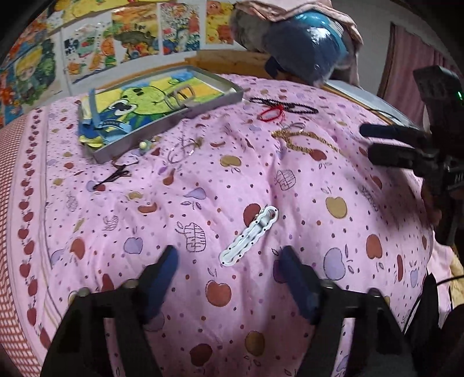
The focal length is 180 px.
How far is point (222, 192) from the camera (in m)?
0.145
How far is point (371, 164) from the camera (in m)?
0.152
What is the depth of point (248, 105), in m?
0.325
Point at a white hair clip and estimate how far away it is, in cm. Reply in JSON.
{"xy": [249, 235], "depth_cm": 13.0}
